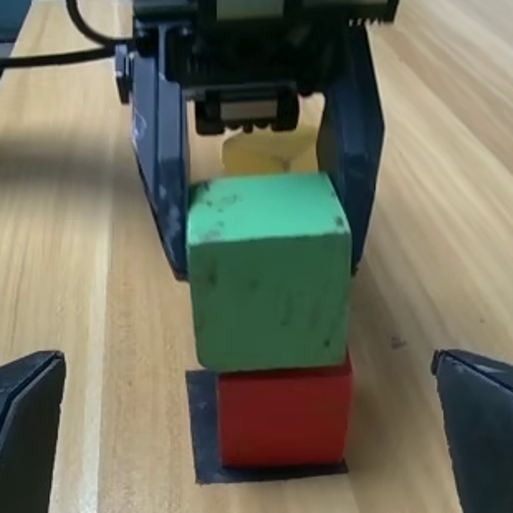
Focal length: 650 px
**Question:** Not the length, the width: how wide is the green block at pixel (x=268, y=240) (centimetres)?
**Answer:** 3.9 centimeters or so.

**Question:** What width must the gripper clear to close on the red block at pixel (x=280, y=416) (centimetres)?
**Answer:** The red block at pixel (x=280, y=416): about 3.9 centimeters.

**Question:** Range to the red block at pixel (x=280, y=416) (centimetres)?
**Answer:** Roughly 19.6 centimeters.

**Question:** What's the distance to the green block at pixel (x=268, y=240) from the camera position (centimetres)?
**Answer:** Looks like 15.7 centimeters.

